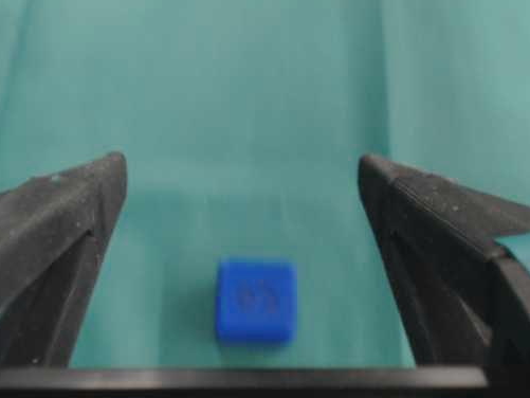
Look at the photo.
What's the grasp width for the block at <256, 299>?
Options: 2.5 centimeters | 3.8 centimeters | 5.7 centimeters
3.8 centimeters

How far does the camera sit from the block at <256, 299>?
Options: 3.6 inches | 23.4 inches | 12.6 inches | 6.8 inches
12.6 inches

